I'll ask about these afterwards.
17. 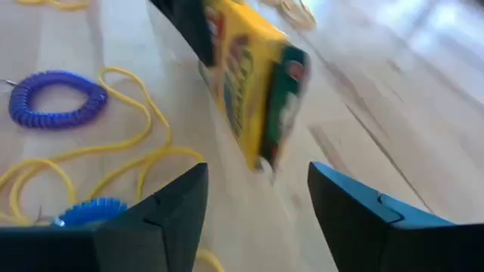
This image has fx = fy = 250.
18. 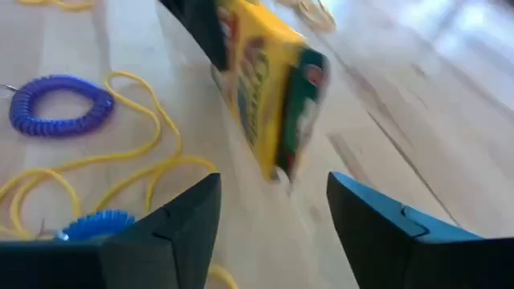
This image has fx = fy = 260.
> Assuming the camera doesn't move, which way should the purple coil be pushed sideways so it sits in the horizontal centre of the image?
right
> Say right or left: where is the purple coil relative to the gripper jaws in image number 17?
left
